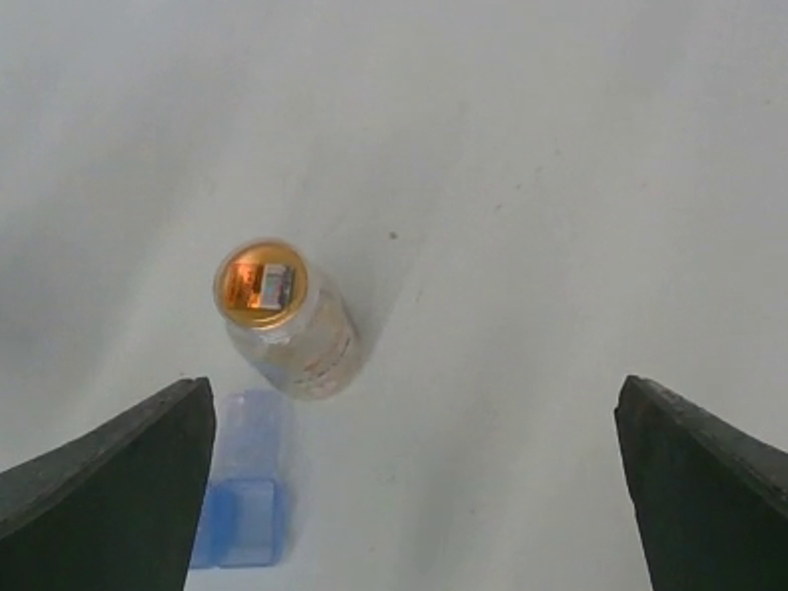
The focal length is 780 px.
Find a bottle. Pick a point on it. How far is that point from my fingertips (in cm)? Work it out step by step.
Where the fingertips would meet: pixel (413, 397), depth ≈ 14.9 cm
Bottle: pixel (284, 314), depth ≈ 30.0 cm
Forward = object depth − fingertip depth = 30.0 − 14.9 = 15.1 cm
Right of the fingertips ≈ -5.1 cm
Down from the fingertips ≈ -1.5 cm
Total distance = √(forward² + right² + down²) = √(15.1² + (-5.1)² + (-1.5)²) = 16.0 cm
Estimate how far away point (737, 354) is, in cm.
37.2
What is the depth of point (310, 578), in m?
0.357
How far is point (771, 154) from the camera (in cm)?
40.5
